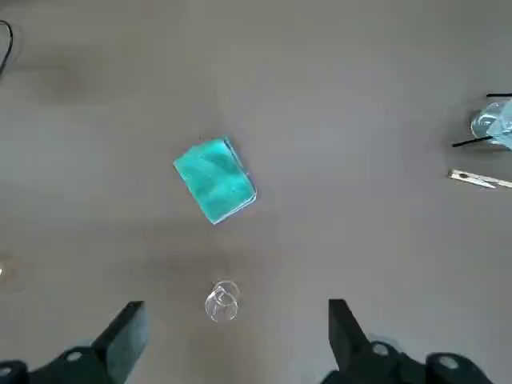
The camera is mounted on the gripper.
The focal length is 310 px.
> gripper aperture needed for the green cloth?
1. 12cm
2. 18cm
1.
